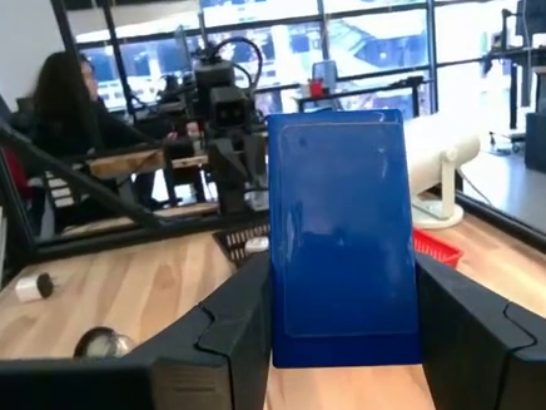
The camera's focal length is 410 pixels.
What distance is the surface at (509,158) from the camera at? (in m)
3.540 meters
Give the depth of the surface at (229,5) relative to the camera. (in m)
3.896 meters
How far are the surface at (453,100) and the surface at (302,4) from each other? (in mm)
1907 millimeters
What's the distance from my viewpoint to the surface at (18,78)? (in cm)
227.8 centimeters
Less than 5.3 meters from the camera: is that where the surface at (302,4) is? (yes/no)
yes
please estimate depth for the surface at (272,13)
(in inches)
155.4 inches
